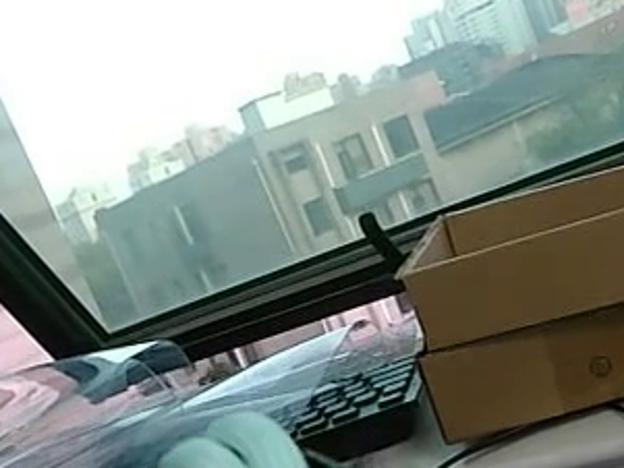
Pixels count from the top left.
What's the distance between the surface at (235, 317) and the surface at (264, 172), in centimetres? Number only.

12

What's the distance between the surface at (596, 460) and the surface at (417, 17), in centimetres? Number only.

37

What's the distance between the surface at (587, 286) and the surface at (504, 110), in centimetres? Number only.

31

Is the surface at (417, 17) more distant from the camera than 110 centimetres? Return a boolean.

false

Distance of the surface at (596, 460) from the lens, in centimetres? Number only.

41

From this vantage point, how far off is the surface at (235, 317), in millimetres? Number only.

738

